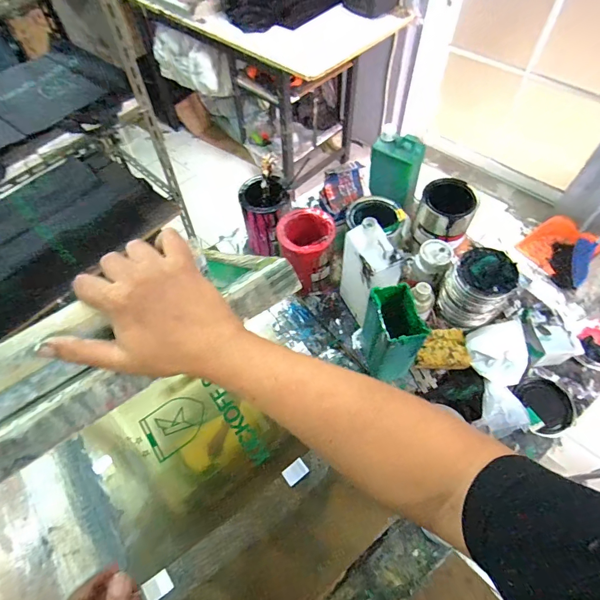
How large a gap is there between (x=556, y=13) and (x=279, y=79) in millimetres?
1192

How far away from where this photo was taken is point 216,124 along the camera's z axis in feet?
8.609

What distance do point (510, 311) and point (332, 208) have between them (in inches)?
16.64

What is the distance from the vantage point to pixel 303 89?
64.53 inches

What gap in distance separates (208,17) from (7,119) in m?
1.041

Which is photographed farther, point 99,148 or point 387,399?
point 99,148

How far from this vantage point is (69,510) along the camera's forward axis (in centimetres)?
62.2

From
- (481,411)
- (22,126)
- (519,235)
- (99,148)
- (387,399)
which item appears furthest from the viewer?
(519,235)

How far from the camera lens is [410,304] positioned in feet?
1.934

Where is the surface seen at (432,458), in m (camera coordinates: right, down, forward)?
(0.100, 0.119, 0.282)

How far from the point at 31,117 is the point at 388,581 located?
5.694 ft

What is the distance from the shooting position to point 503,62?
183.1 cm

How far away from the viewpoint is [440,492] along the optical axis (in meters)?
0.278

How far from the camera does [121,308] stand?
0.300 meters

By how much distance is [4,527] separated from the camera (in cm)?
61.3

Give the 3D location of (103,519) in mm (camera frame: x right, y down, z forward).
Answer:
(-320, 359, 613)

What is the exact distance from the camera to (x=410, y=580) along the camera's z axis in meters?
0.551

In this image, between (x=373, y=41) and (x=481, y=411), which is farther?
(x=373, y=41)

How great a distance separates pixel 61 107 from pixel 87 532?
1.465 m

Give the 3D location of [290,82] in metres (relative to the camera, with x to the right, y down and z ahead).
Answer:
(-0.040, -0.949, 1.642)

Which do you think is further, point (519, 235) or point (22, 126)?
point (519, 235)

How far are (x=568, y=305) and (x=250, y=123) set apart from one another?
1863 mm

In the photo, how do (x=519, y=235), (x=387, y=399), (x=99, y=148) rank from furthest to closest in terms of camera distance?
1. (x=519, y=235)
2. (x=99, y=148)
3. (x=387, y=399)
